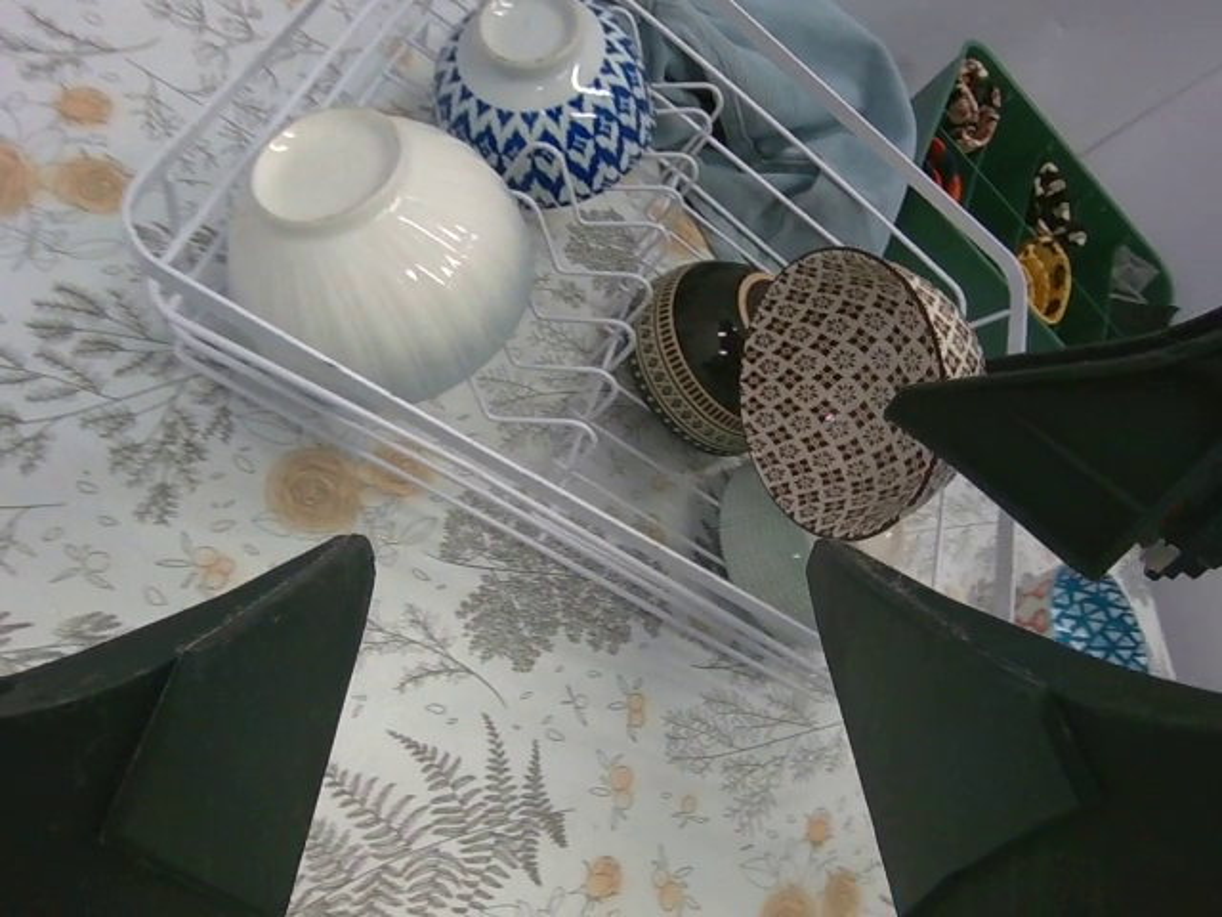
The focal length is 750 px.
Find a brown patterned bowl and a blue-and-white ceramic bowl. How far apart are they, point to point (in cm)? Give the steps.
Brown patterned bowl: at (850, 329), depth: about 30.2 cm
Blue-and-white ceramic bowl: at (531, 71), depth: about 32.9 cm
Offset across the image: about 17.7 cm
Depth offset = 32.9 - 30.2 = 2.7 cm
Distance = sqrt(offset across the image^2 + depth offset^2) = sqrt(17.7^2 + 2.7^2) = 17.9 cm
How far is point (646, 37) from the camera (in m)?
0.426
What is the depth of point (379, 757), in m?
0.311
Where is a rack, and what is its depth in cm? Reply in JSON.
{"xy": [545, 447], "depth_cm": 39.4}
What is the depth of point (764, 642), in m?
0.419
